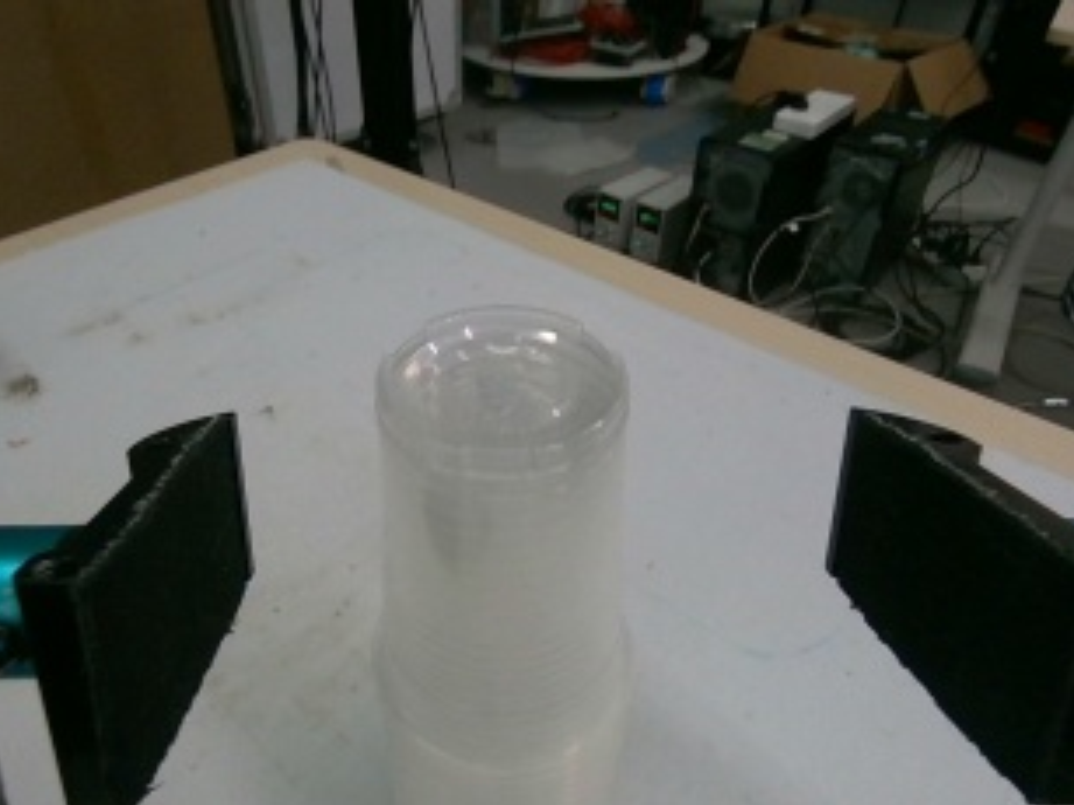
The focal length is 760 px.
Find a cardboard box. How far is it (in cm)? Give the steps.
Position in the image: (897, 68)
Opposite edges: (745, 52), (987, 90)
Apparent size = sqrt((987 - 745)^2 + (90 - 52)^2) = 245 px
True size: about 70.1 cm
Depth = focal length * true size / apparent size = 760 * 70.1 / 245 = 217.5 cm
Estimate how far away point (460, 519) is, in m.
0.142
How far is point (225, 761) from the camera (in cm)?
27.6
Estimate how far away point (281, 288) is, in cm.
53.4
